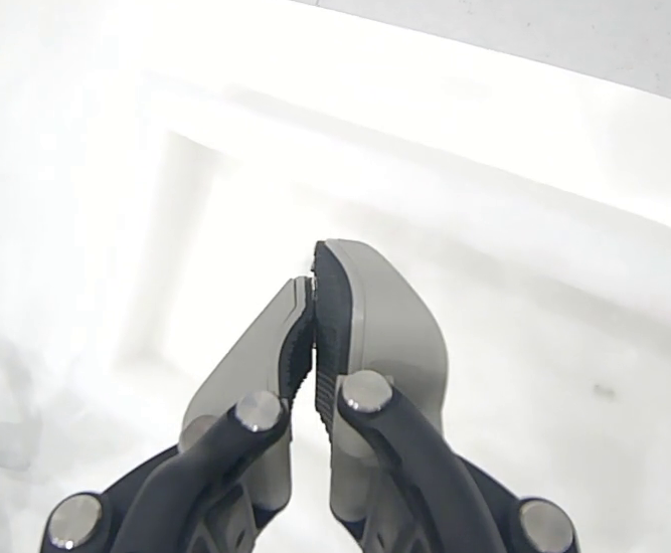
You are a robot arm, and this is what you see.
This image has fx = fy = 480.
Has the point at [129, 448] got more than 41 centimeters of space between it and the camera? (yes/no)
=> no
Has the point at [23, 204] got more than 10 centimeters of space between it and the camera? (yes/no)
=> yes
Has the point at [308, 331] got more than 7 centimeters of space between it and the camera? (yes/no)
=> yes
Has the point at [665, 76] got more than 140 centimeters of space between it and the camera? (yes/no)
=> no
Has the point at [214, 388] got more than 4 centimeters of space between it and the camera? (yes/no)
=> yes
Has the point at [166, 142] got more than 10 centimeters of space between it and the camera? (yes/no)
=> yes
